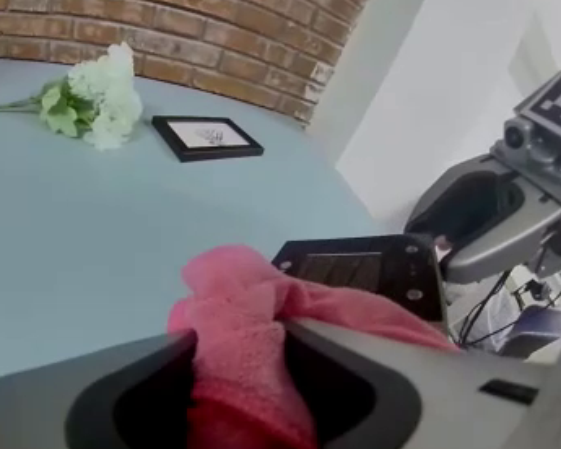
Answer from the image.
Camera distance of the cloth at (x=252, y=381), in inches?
3.4 in

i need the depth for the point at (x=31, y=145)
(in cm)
18.0 cm

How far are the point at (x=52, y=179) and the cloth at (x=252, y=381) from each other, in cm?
24.8 cm

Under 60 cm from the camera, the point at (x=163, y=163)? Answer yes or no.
yes

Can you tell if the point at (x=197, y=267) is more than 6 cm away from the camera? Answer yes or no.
yes

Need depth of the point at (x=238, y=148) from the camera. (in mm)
356 mm

